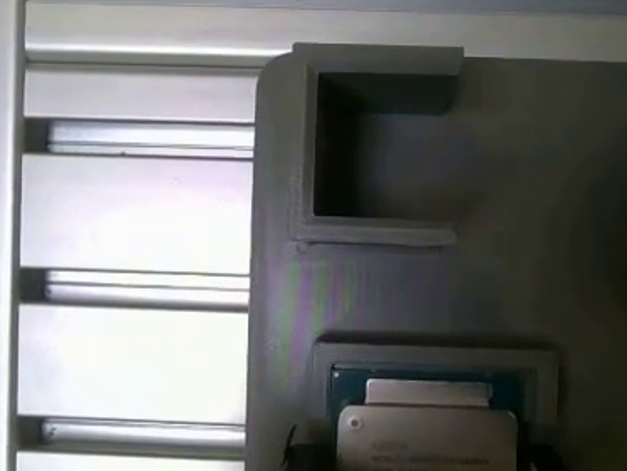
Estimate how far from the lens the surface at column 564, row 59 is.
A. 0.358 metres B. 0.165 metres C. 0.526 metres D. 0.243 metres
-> B
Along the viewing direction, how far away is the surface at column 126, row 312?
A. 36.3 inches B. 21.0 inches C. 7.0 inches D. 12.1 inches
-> C
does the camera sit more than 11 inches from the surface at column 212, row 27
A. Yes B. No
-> B
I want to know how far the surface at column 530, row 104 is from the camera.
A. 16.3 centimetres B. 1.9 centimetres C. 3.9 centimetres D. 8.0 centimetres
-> A
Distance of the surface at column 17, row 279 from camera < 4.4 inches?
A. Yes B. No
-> B
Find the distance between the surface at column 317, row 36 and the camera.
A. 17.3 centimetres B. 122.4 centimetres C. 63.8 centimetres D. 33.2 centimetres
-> A
